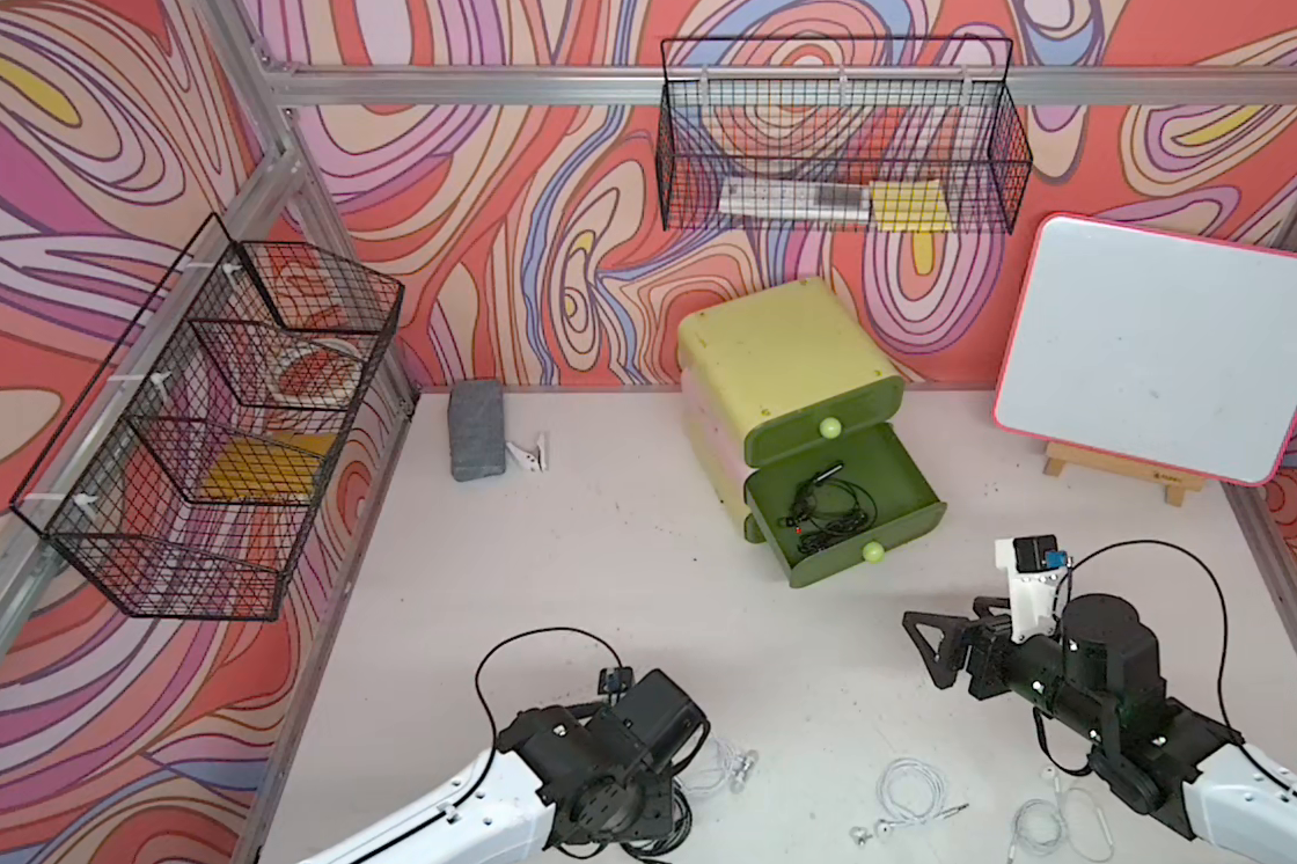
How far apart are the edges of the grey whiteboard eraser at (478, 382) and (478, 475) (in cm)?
14.6
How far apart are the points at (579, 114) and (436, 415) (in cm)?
48.6
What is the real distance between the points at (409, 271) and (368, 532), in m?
0.34
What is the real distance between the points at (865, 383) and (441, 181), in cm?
56.3
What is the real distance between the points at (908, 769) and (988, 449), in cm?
45.5
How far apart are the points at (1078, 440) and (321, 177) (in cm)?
97.4
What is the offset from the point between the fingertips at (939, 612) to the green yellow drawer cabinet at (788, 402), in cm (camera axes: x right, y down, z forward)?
-14.8, -21.2, 7.0
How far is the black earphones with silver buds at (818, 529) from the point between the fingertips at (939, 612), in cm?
18.2
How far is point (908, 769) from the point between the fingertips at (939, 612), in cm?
17.6
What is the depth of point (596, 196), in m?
1.03
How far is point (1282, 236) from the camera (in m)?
1.06
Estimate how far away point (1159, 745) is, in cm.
62.6
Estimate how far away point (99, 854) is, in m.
0.70
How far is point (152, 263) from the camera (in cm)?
75.6
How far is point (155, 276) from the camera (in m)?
0.74
